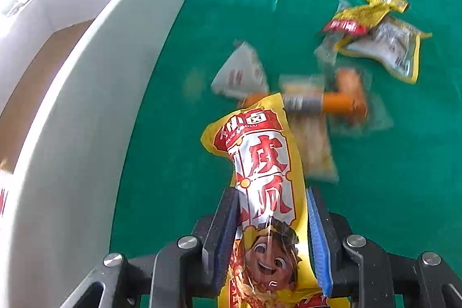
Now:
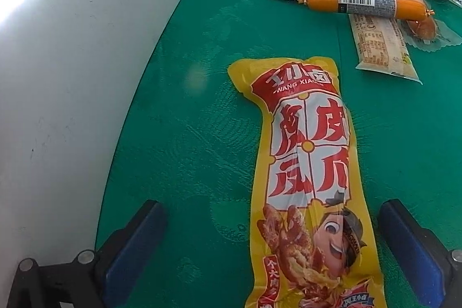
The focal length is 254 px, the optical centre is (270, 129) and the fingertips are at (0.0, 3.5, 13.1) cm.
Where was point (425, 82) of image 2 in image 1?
[345, 177]
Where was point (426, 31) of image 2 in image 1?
[355, 118]
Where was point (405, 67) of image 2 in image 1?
[325, 169]
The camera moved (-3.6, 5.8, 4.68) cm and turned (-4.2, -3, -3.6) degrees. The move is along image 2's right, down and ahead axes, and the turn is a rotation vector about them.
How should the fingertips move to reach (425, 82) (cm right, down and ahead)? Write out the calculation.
Same point in image 1: (345, 177)
Lens distortion: too large to triangulate
Depth by eye ≈ 14.9 cm
Right of the camera ≈ 10.7 cm
Down from the camera ≈ -3.3 cm
Offset = (right, down, depth) − fingertips = (10.7, -3.3, 14.9) − (0.0, 3.5, 13.1) = (10.7, -6.8, 1.8) cm
Between the fingers? no
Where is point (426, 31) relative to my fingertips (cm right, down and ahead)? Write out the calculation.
Same point in image 1: (355, 118)
Lens distortion: too large to triangulate
Depth by eye ≈ 16.2 cm
Right of the camera ≈ 12.4 cm
Down from the camera ≈ -7.8 cm
Offset = (right, down, depth) − fingertips = (12.4, -7.8, 16.2) − (0.0, 3.5, 13.1) = (12.4, -11.3, 3.1) cm
Between the fingers? no
